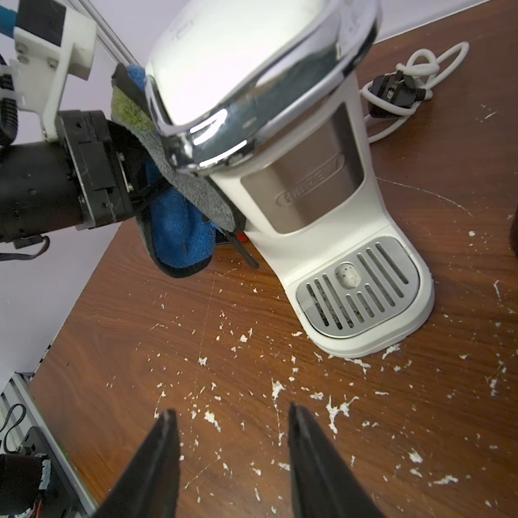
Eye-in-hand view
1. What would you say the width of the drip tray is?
It's about 6.6 centimetres across.
